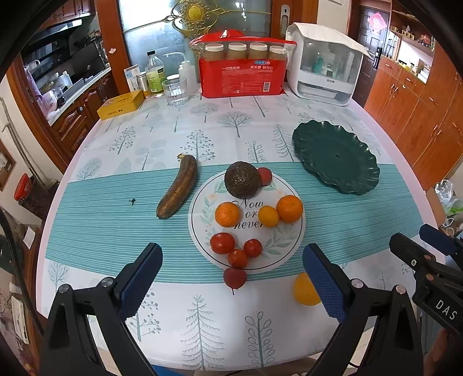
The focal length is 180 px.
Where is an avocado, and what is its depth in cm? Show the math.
Location: (242, 179)
Edge pixels: (226, 170), (257, 190)
Size in the image = sqrt((257 - 226)^2 + (190 - 170)^2) = 37 px
True size: about 6.0 cm
Distance = focal length * true size / size in the image = 180 * 6.0 / 37 = 29.2 cm
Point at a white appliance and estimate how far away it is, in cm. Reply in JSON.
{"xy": [325, 63], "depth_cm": 41.6}
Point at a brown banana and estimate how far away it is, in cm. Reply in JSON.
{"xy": [172, 200], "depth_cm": 28.5}
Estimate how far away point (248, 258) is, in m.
0.258
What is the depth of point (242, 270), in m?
0.230
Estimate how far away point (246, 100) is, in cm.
52.2
